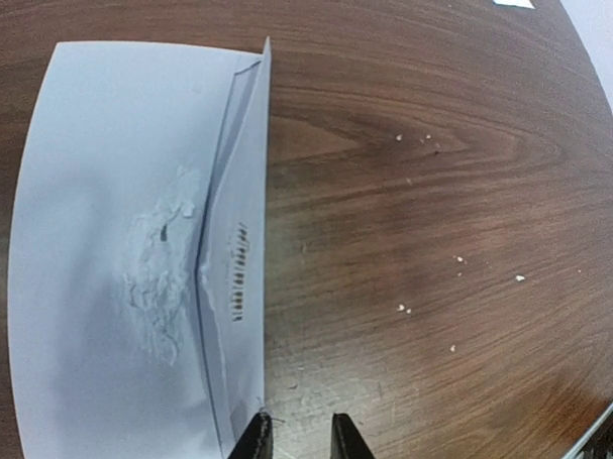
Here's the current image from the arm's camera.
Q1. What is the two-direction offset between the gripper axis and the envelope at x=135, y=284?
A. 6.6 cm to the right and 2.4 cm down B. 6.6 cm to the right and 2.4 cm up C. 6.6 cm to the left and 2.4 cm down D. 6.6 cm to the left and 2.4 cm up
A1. D. 6.6 cm to the left and 2.4 cm up

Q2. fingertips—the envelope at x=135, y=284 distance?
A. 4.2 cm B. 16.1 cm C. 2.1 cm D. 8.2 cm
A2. D. 8.2 cm

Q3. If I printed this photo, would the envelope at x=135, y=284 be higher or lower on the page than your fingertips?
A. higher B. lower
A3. A. higher

